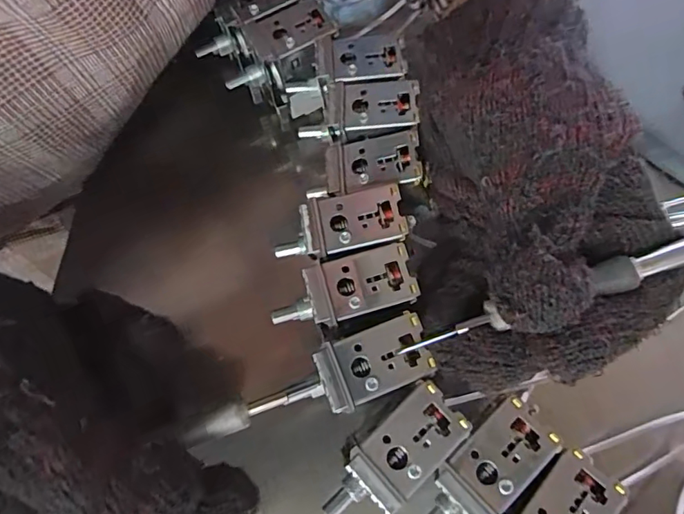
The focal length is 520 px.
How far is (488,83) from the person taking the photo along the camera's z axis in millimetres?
163

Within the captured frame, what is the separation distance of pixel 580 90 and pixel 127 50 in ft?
0.52

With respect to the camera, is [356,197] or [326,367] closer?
[326,367]

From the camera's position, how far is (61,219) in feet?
1.01

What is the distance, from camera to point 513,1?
17.0 centimetres

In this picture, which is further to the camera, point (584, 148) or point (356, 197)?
point (356, 197)

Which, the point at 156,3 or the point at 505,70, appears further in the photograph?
the point at 156,3

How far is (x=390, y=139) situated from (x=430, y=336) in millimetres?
79

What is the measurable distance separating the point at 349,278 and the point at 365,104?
0.247ft

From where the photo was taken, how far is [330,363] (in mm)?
174

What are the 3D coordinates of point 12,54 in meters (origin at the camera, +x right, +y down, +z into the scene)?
(-0.107, -0.066, 0.170)

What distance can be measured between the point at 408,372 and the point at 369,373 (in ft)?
0.04

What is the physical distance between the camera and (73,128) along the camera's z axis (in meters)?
0.20

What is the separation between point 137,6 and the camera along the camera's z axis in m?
0.18

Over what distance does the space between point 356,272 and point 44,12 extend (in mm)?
128

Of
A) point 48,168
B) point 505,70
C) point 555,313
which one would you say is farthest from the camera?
point 48,168

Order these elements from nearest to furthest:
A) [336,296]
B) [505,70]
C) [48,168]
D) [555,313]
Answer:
1. [555,313]
2. [505,70]
3. [336,296]
4. [48,168]

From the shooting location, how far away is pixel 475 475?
0.17 metres

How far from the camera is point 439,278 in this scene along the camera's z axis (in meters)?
0.19

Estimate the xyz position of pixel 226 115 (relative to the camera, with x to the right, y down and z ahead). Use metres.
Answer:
(-0.067, -0.083, 0.304)

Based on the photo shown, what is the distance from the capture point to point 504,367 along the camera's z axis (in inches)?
6.24

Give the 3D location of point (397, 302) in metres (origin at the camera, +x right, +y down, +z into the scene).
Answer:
(0.020, 0.016, 0.183)
